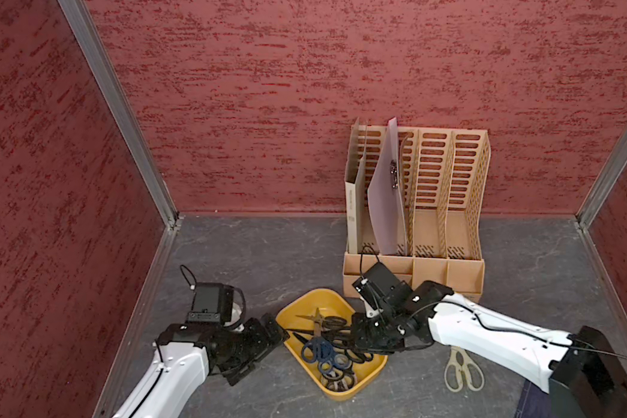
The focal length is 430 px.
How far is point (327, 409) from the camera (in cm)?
88.9
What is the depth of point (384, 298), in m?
0.677
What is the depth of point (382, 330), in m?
0.738
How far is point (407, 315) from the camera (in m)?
0.631
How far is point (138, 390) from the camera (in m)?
0.508
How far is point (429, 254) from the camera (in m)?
1.146
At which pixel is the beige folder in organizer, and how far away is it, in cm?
(353, 230), 96.3 cm
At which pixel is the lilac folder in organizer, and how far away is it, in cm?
(390, 230), 109.9 cm
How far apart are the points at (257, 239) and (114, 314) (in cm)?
38.4
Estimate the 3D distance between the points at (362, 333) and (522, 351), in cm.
31.8
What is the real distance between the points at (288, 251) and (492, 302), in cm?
53.8
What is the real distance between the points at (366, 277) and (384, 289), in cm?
3.4
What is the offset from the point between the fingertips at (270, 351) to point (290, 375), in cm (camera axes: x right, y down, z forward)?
2.8, 6.6, 6.5
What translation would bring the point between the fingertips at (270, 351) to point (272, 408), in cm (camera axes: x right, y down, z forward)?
-0.2, 12.1, 2.1
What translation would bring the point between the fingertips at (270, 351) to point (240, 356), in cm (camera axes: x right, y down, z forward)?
-2.5, -2.0, -12.7
